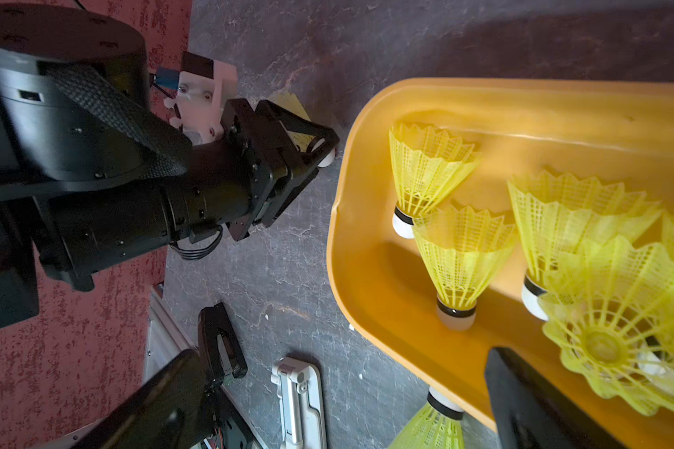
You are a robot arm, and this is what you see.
Query: Where does the neon yellow-green plastic shuttlecock at (x=628, y=322) sit, left or right, with respect to the gripper?
Options: right | left
Result: right
Query: How far is it, along the gripper's heading, from the fingertips to the neon yellow-green plastic shuttlecock at (x=628, y=322)?
Options: 2.3 cm | 4.6 cm | 1.2 cm
Result: 4.6 cm
